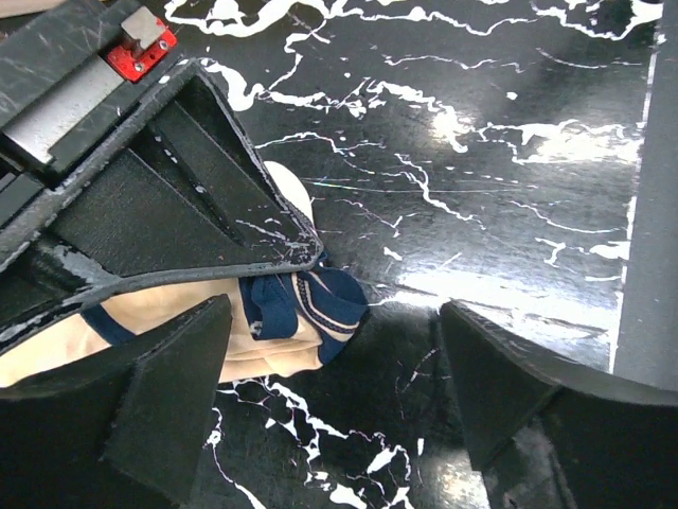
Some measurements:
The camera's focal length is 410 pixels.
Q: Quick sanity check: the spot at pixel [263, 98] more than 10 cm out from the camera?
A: yes
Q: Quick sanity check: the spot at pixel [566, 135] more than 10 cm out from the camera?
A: yes
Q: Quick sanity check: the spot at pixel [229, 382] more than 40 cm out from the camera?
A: no
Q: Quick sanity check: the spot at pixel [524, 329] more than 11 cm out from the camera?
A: yes
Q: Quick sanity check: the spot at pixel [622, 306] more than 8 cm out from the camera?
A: yes
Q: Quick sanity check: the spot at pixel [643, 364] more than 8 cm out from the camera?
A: yes
